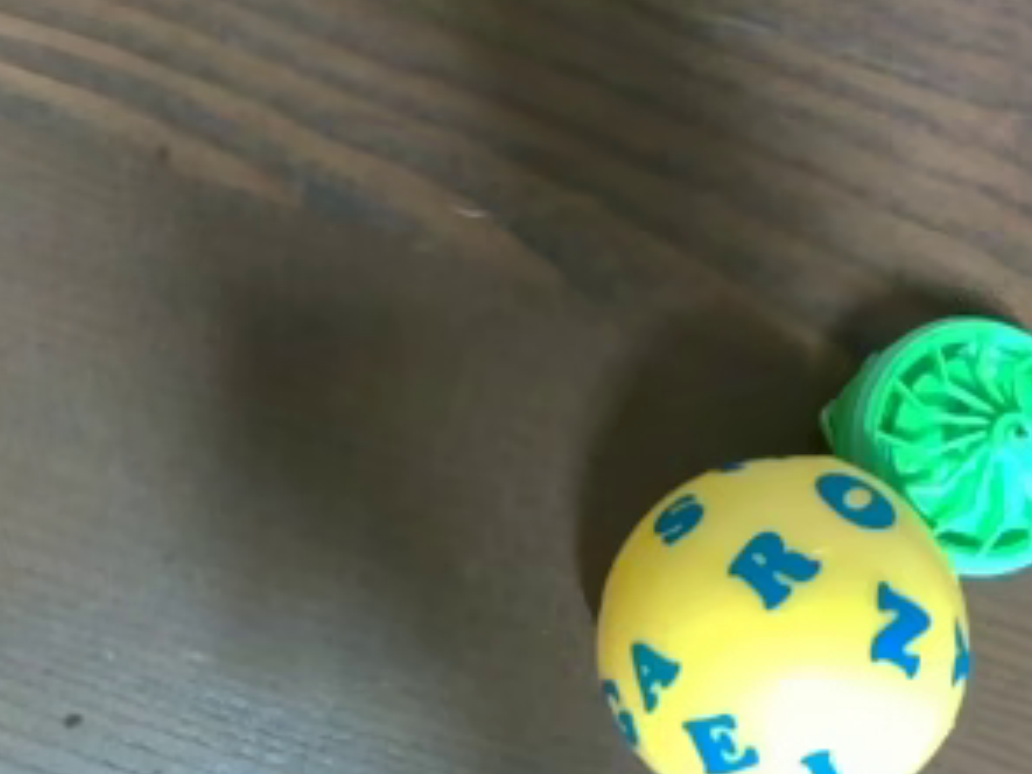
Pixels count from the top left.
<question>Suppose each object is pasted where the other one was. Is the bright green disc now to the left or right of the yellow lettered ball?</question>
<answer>Left</answer>
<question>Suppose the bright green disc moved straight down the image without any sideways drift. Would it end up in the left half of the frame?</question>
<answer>No</answer>
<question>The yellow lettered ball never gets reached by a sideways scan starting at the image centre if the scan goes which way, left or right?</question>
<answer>Left</answer>
